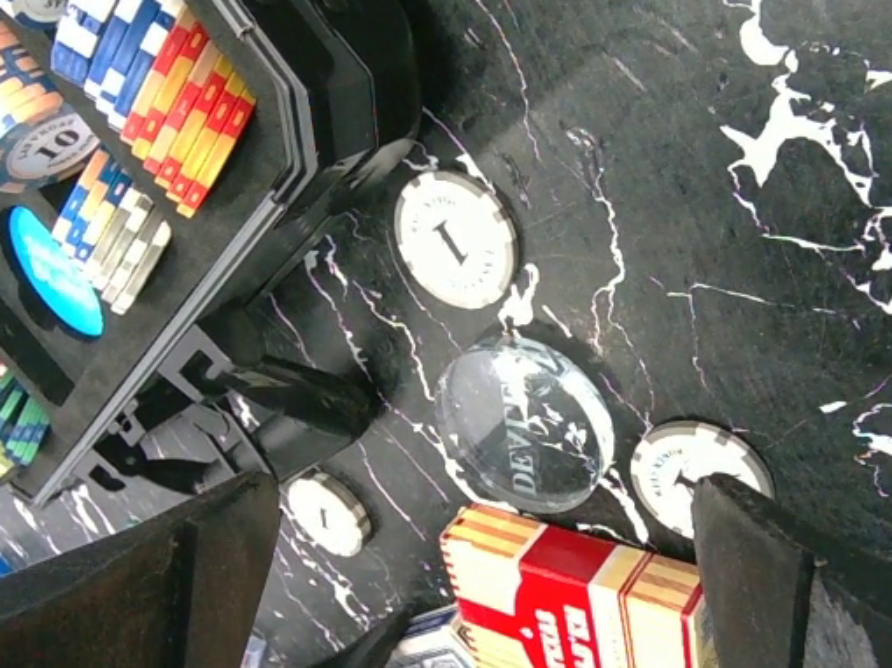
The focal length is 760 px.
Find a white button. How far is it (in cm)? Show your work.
Pixel: (453, 237)
Edges: (417, 177), (493, 301)
Size in the image = √((493 − 417)² + (301 − 177)²) = 145 px
Real size ≈ 3.9 cm
Distance = focal length × real size ÷ size in the image = 760 × 3.9 ÷ 145 = 20.4 cm
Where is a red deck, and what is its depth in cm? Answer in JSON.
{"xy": [584, 621], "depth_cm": 23.6}
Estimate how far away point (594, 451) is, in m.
0.220
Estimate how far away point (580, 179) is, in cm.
18.4
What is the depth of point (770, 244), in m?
0.167
